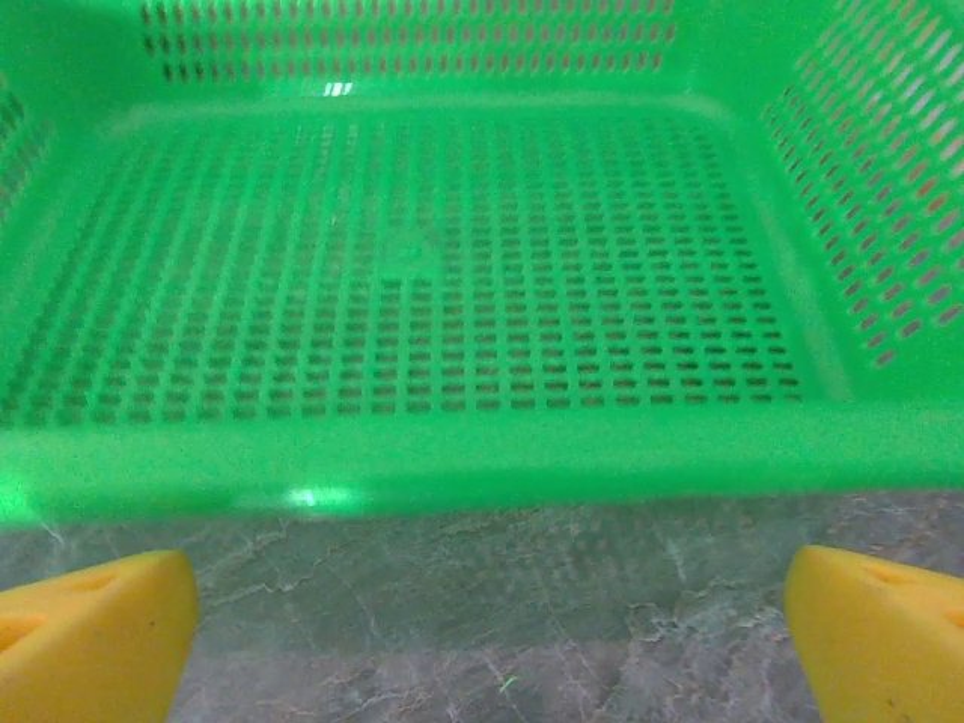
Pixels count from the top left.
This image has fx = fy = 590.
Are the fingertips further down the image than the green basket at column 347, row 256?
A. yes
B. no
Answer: A
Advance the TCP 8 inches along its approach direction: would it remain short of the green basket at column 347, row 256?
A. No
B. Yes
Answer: A
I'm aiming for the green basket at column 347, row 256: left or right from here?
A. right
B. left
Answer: B
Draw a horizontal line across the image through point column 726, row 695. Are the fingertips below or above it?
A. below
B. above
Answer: B
